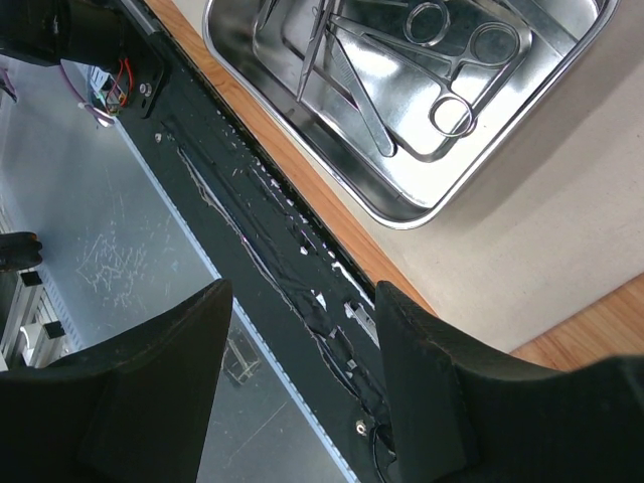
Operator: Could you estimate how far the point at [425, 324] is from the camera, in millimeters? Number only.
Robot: 98
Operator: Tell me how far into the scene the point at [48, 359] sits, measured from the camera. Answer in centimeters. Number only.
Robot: 67.7
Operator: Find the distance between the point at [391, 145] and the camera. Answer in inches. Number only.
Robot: 10.5
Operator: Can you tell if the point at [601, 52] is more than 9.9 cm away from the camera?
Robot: yes
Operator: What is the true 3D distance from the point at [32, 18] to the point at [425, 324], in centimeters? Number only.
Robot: 43.9
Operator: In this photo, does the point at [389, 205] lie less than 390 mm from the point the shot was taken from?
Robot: yes
